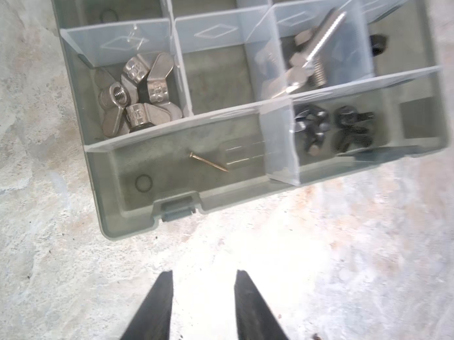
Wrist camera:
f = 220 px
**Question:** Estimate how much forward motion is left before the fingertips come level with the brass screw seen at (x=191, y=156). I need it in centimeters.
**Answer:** 12.0

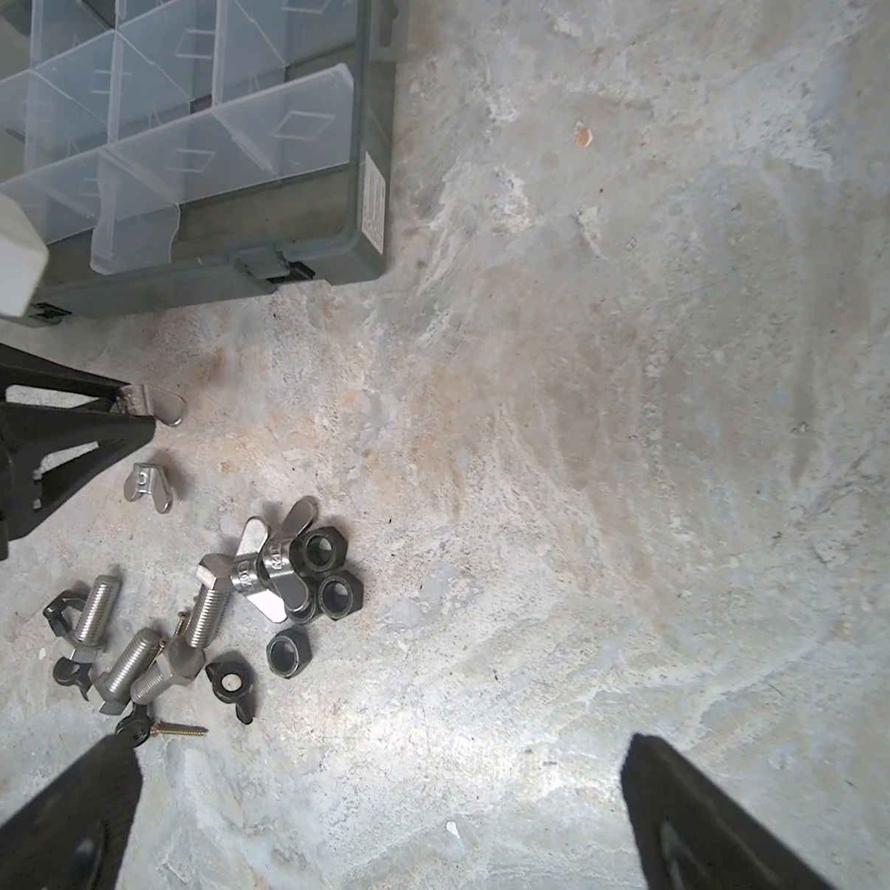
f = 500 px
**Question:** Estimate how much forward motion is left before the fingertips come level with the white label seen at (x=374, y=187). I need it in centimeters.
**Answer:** 20.6

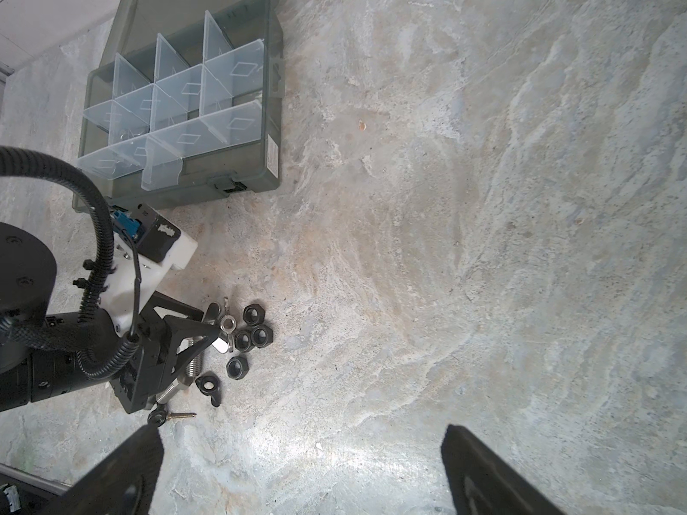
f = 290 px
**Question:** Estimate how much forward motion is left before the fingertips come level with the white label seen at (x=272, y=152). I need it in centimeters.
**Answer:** 26.5

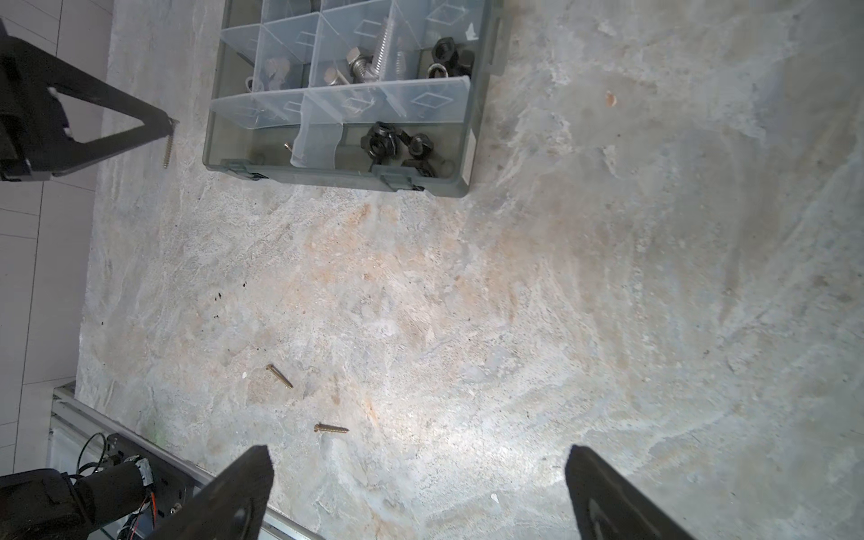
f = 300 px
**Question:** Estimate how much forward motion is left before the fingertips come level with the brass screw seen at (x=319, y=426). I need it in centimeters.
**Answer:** 16.6

